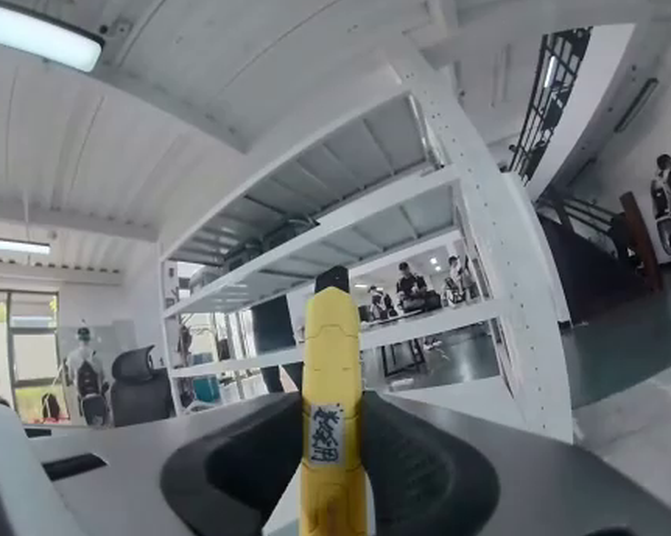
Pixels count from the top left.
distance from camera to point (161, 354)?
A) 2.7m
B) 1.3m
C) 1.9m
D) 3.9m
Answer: D
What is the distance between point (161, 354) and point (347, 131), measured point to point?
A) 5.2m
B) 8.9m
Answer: A
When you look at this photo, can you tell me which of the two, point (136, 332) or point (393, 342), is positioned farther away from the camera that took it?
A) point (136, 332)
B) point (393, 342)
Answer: A
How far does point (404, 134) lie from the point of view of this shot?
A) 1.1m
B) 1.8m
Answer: A
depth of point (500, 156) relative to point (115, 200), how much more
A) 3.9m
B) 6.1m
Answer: A
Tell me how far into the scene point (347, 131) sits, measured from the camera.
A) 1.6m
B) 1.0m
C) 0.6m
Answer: B
